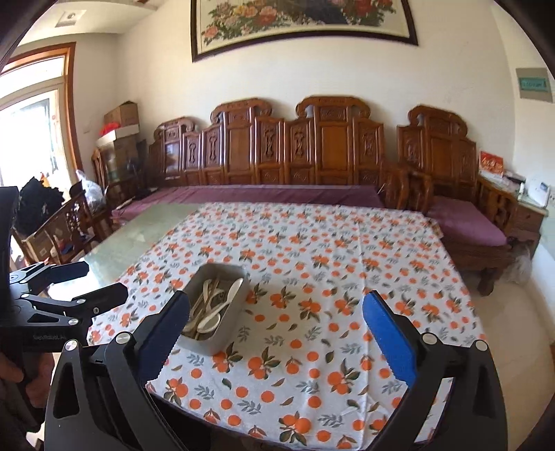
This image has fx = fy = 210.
Q1. the camera and the point at (411, 270) more than 24cm apart?
A1. Yes

Q2. Estimate the camera's range to the point at (190, 270).
A2. 56.0cm

Q3. Which is the more faraway one, the point at (302, 77) or the point at (323, 414)?
A3. The point at (302, 77)

Q4. Find the depth of the point at (178, 75).
A4. 139.8cm

Q5. The point at (128, 201) — depth?
A5. 153.3cm

